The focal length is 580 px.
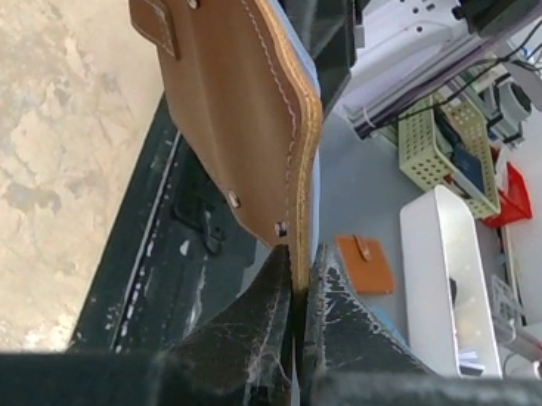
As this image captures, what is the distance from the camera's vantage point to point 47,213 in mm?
537

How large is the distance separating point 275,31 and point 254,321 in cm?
5.5

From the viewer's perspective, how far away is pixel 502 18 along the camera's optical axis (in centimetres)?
49.9

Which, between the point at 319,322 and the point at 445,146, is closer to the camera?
the point at 319,322

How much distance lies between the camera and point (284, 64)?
0.111 metres

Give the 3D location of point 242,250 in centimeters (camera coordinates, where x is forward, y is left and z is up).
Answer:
(66.7, 3.0, -5.3)

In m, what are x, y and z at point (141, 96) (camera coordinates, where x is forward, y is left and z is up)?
(0.680, 0.149, 0.124)

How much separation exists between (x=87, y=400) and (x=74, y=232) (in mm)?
540

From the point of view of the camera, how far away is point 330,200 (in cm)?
82.2

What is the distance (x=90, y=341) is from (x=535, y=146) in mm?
3345

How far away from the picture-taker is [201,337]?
0.293 ft

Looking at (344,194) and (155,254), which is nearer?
(155,254)

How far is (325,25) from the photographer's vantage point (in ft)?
0.680

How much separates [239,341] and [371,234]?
2.578 feet

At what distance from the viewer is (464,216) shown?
910 millimetres

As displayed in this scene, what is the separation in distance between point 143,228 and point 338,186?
0.344 m

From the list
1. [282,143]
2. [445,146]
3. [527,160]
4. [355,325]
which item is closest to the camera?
[355,325]

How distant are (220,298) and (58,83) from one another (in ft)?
0.907

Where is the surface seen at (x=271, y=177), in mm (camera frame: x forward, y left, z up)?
(132, 0, 6)

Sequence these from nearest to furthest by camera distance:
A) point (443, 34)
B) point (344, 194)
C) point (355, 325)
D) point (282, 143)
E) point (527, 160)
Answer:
1. point (355, 325)
2. point (282, 143)
3. point (443, 34)
4. point (344, 194)
5. point (527, 160)

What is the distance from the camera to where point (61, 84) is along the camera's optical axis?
0.609 m

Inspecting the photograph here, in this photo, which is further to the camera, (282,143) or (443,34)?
(443,34)

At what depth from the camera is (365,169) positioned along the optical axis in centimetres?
92.7
